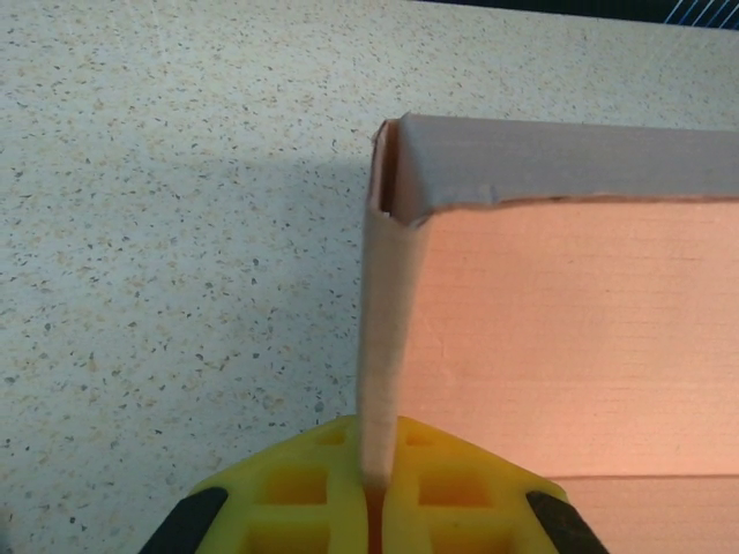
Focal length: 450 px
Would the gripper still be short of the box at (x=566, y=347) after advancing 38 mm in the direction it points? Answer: Nope.
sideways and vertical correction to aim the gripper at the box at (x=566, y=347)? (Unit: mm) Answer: right 45 and up 9
